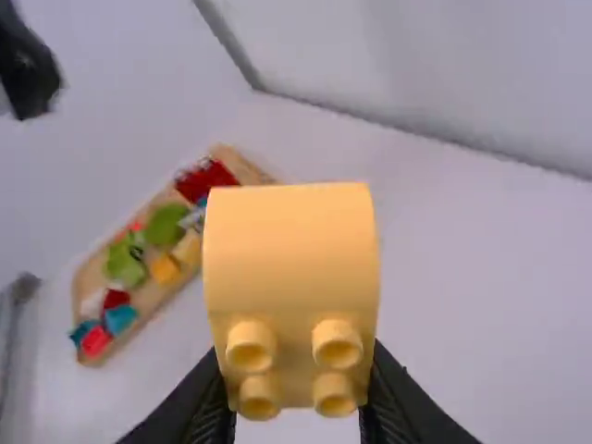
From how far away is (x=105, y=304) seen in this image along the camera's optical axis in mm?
517

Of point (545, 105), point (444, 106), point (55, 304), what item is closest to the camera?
point (545, 105)

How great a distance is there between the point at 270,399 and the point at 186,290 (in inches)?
17.95

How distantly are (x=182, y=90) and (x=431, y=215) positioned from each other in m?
0.606

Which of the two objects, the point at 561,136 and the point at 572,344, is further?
the point at 561,136

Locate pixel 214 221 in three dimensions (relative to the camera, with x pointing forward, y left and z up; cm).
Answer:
(6.8, 1.5, 0.1)

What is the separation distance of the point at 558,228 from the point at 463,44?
0.189 m

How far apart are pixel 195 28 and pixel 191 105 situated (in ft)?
0.498

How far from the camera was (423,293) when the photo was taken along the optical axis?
0.326m

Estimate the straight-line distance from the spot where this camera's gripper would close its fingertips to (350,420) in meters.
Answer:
0.232

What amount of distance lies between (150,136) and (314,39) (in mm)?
413

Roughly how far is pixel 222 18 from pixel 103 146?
359mm

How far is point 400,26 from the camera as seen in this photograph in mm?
389

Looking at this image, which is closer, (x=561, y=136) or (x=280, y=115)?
(x=561, y=136)

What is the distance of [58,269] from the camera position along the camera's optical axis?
76.2cm

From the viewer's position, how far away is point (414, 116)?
1.585ft

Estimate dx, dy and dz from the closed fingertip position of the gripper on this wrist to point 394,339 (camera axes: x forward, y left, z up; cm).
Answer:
(21.8, -8.3, -6.3)

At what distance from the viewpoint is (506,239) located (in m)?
0.320

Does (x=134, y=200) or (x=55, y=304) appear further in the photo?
(x=134, y=200)

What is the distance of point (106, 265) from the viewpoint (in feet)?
1.954

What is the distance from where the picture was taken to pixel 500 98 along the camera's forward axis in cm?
35.5

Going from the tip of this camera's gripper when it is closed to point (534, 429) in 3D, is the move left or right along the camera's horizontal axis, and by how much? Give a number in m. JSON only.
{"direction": "right", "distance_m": 0.151}

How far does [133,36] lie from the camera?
676mm

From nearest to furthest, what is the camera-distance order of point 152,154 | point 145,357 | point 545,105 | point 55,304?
point 545,105 < point 145,357 < point 55,304 < point 152,154

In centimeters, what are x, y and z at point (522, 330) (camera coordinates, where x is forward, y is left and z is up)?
(26.8, -16.8, -7.8)

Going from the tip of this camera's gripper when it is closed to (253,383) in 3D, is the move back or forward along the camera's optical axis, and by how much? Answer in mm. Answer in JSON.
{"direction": "back", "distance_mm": 24}

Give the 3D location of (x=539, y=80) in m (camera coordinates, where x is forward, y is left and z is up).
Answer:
(0.311, -0.210, 0.126)
